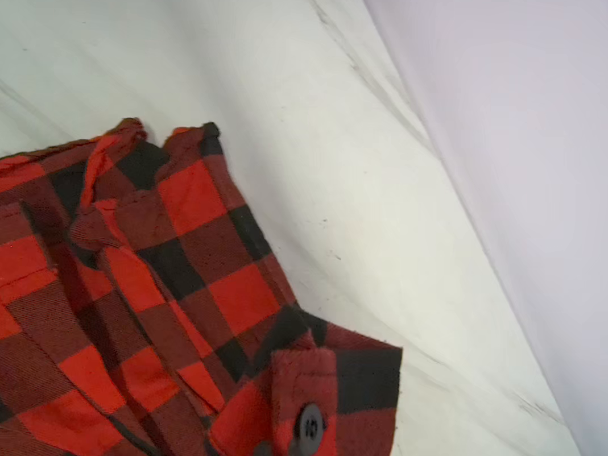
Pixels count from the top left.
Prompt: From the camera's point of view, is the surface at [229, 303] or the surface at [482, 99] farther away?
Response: the surface at [482, 99]

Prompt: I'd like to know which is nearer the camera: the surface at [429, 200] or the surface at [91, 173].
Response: the surface at [91, 173]

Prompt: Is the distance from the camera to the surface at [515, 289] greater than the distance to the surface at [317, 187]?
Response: yep

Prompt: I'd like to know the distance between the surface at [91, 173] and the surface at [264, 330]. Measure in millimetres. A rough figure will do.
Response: 151 millimetres

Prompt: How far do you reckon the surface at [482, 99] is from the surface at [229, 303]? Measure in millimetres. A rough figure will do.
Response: 388 millimetres

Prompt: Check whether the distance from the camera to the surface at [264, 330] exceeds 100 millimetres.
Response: yep

